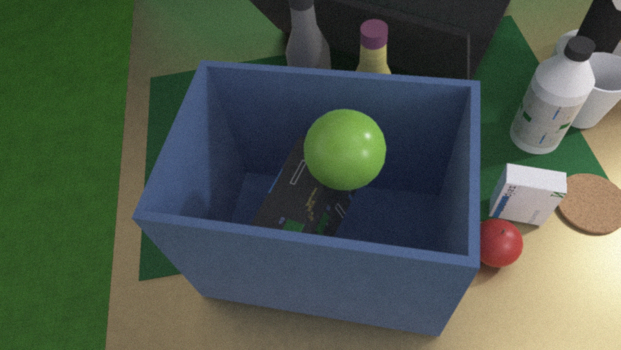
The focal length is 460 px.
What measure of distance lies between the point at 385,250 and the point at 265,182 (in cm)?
33.3

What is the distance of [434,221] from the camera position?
2.043ft

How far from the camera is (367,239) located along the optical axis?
617mm

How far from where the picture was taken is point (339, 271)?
1.398 ft

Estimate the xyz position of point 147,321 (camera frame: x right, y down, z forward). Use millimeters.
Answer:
(-208, 186, 590)

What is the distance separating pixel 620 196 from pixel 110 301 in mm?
692

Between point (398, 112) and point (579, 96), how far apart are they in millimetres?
240

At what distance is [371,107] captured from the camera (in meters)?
0.515

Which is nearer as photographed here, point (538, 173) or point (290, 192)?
point (290, 192)

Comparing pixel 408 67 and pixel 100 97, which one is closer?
pixel 408 67

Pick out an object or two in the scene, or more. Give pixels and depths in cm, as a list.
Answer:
- coaster [592, 203]: 61.4 cm
- box [527, 194]: 55.7 cm
- bottle [554, 98]: 57.5 cm
- laptop [407, 32]: 59.3 cm

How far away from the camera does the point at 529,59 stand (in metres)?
0.768

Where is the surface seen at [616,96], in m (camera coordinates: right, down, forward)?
(0.406, -0.104, 0.613)

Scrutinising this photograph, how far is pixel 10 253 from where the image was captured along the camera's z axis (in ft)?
5.417

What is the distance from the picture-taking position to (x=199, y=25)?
895mm

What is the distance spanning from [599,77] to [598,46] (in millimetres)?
54

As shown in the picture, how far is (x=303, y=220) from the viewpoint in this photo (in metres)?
0.479

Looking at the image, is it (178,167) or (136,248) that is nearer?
(178,167)
